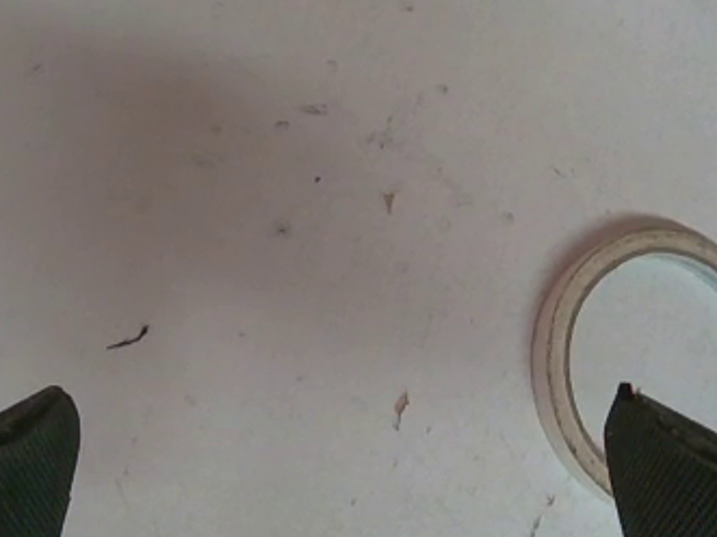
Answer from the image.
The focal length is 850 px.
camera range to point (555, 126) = 28.2 cm
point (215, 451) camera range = 23.2 cm
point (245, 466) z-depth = 23.4 cm
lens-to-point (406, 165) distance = 26.4 cm
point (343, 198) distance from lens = 25.6 cm
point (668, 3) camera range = 30.4 cm
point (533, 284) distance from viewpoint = 26.9 cm
